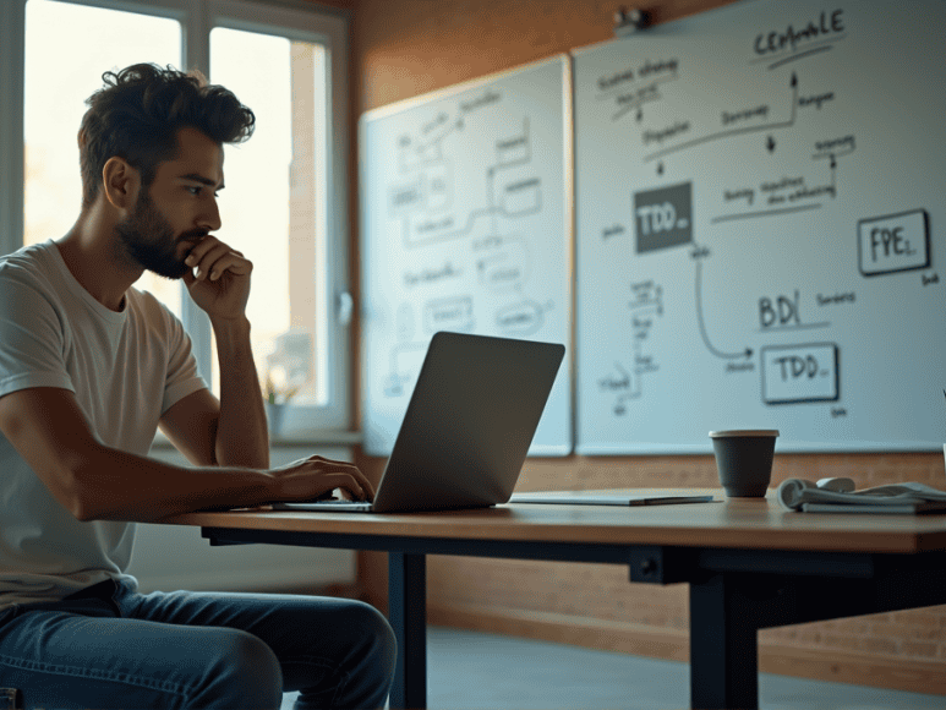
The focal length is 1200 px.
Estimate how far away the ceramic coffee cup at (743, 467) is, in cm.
167.6
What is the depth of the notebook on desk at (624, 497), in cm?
162.6
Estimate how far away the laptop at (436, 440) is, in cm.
142.4
